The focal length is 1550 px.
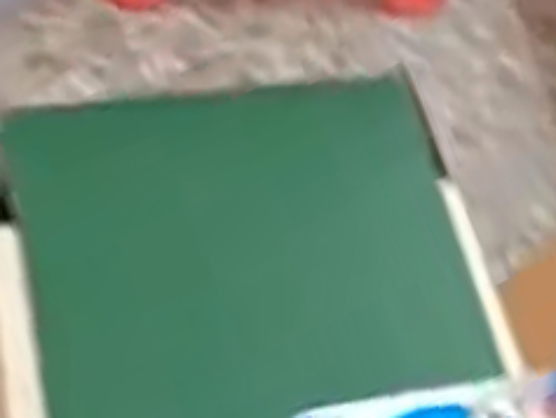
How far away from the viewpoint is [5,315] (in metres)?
0.464

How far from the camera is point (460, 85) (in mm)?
1734

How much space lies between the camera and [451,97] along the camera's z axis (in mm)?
1722

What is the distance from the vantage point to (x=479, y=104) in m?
1.722
